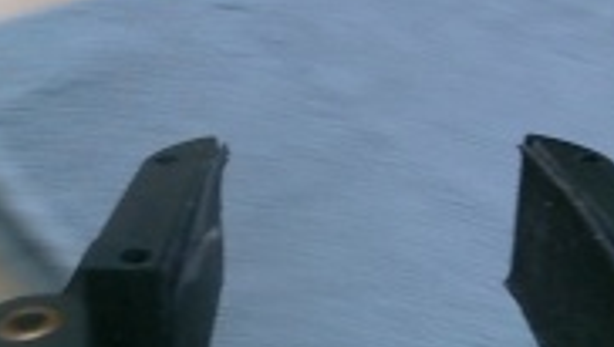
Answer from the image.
<question>Report the depth value at the surface at [99, 129].</question>
<answer>~0.238 metres</answer>
<question>In terms of depth, which comes first from the camera: the towel at [396, 62] or the surface at [568, 160]?</question>
<answer>the surface at [568, 160]</answer>
<question>is the surface at [52, 21] behind the surface at [59, 224] depth-wise</question>
<answer>yep</answer>
<question>Range to the surface at [342, 294]?</question>
<answer>~0.216 metres</answer>
<question>Please estimate how far the surface at [59, 224] lies from the towel at [396, 62].</question>
<answer>~0.159 metres</answer>
<question>How far apart, point to point, are the surface at [568, 160] and the surface at [48, 210]?</question>
<answer>~0.159 metres</answer>
<question>Depth of the surface at [48, 210] from the viewer?</question>
<answer>~0.210 metres</answer>
